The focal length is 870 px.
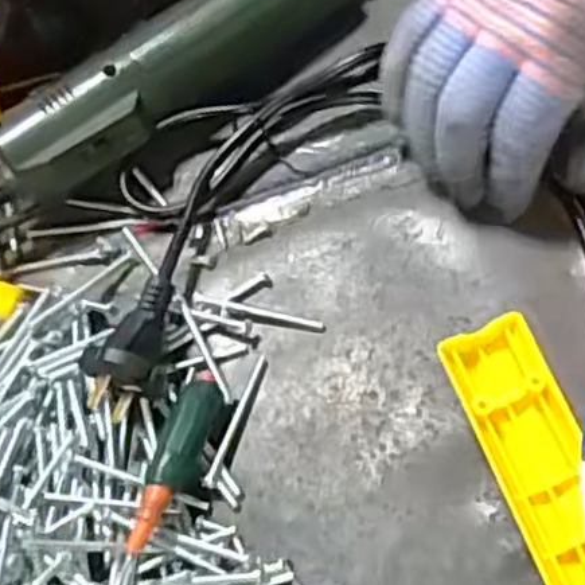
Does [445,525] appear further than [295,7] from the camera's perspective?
No

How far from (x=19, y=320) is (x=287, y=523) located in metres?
0.143

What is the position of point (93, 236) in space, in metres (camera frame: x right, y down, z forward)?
(-0.090, -0.025, 0.411)

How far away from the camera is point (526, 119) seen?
0.328 m

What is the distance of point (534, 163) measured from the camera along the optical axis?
0.339 m

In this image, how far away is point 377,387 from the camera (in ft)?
1.138

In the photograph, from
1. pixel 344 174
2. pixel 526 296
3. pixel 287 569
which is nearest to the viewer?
pixel 287 569

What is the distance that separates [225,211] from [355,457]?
13.1 cm

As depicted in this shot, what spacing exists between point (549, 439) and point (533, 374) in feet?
0.079

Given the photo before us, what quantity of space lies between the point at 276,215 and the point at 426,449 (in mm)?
129

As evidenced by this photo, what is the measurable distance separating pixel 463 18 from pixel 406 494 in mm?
185

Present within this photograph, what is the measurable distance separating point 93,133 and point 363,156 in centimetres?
11.9

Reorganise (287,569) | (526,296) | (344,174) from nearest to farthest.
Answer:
1. (287,569)
2. (526,296)
3. (344,174)

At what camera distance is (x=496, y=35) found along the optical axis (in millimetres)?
324

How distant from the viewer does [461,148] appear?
1.135 feet

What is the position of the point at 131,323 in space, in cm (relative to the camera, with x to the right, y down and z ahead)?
(-6.4, 1.3, 35.6)

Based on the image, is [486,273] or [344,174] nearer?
[486,273]

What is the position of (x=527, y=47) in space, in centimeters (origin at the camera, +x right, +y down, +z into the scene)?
(8.7, -9.0, 31.7)

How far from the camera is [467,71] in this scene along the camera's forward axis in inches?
13.03

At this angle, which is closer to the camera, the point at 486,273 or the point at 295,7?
the point at 486,273

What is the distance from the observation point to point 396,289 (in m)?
0.365

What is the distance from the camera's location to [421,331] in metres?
0.354

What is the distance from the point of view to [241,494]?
33.8cm
